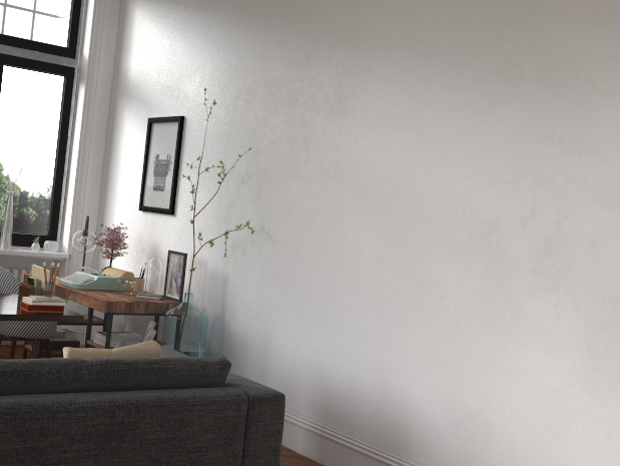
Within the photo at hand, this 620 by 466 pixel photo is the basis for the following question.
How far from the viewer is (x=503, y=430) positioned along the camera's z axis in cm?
429

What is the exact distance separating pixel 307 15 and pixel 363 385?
2.50 metres

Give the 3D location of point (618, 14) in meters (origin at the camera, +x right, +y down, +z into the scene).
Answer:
(1.39, -0.99, 3.91)

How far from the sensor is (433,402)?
4.71 metres

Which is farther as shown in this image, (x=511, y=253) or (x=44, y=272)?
(x=44, y=272)

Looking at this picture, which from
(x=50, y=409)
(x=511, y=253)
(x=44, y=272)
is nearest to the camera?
(x=50, y=409)

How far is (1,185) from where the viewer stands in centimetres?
843

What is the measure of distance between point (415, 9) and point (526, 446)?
251 cm

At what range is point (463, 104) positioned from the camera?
4689 mm

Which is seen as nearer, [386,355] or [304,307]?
[386,355]

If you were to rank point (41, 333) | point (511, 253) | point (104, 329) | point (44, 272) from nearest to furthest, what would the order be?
point (511, 253), point (44, 272), point (41, 333), point (104, 329)

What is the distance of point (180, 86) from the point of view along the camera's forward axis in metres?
7.46

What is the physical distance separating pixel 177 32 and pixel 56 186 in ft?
6.95

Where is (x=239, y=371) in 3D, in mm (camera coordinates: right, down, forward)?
(-491, 976, 6341)

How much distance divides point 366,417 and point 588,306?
67.1 inches

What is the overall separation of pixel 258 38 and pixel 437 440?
327 cm

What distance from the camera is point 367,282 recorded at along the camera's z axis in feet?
17.2

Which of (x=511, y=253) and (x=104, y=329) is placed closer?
(x=511, y=253)

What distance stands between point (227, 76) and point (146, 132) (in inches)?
53.0

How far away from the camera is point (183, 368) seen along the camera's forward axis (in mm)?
4114

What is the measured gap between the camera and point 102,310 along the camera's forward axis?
6396mm

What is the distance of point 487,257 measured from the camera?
4.46 metres

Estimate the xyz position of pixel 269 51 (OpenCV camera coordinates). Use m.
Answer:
(-0.28, -1.29, 6.34)
